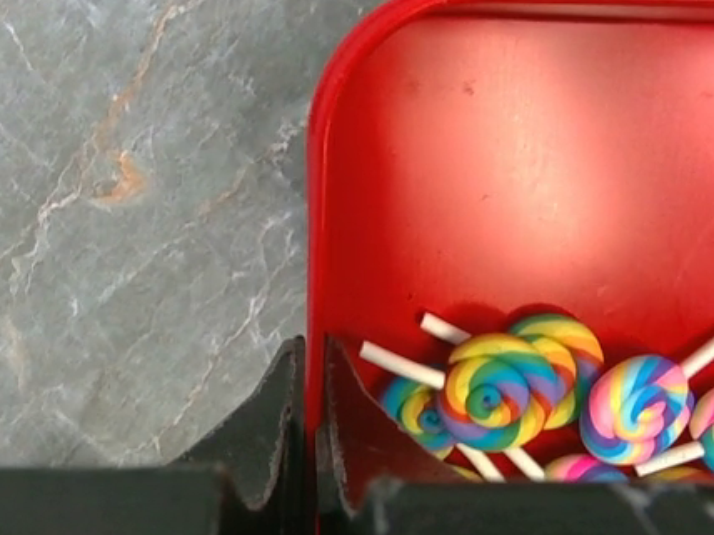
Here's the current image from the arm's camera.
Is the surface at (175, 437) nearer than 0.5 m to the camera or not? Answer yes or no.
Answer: yes
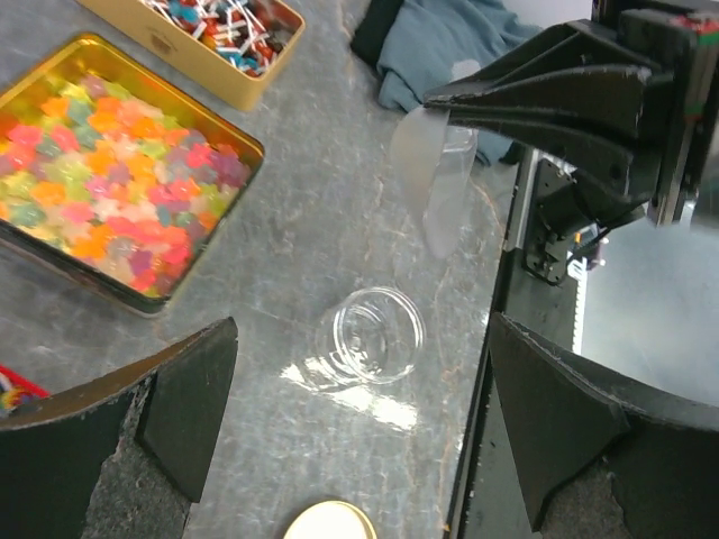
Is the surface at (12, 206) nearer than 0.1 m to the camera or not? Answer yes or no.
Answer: no
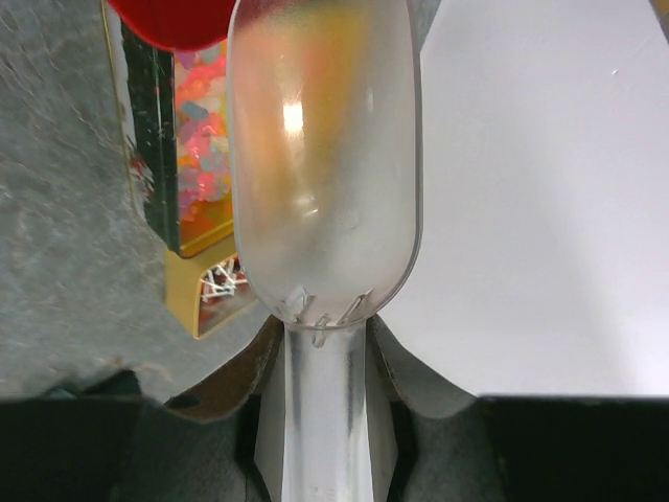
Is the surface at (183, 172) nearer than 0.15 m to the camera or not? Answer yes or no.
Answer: no
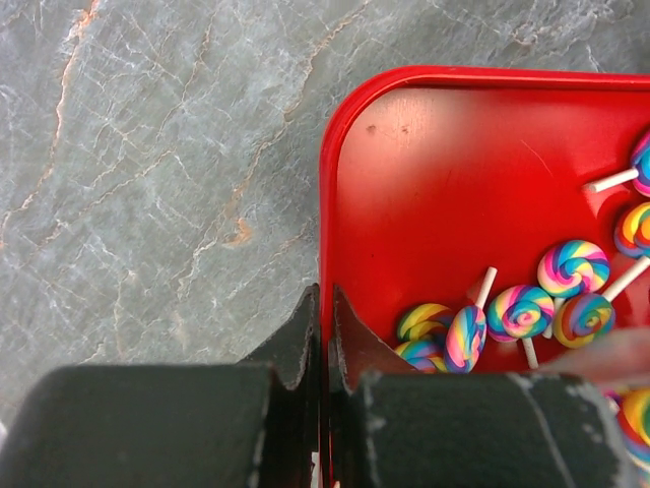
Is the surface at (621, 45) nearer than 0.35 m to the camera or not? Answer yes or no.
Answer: yes
